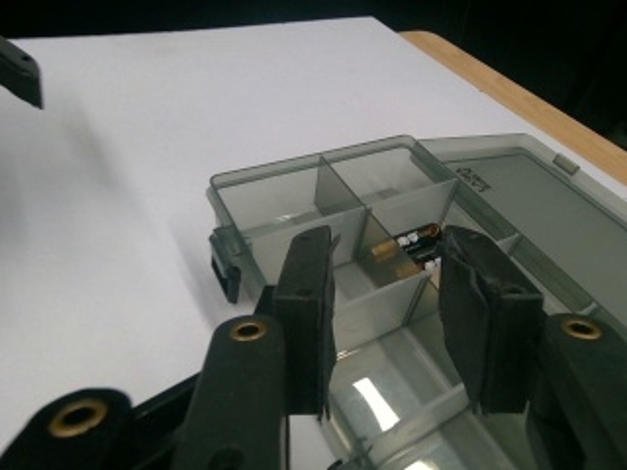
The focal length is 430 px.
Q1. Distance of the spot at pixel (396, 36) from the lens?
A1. It's roughly 502 millimetres from the lens.

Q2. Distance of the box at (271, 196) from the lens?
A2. It's roughly 245 millimetres from the lens.

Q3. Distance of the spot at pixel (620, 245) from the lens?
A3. It's roughly 268 millimetres from the lens.

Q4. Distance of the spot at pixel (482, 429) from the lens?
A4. It's roughly 178 millimetres from the lens.

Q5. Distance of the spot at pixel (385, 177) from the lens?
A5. It's roughly 280 millimetres from the lens.

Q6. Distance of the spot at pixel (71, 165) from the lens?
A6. It's roughly 283 millimetres from the lens.

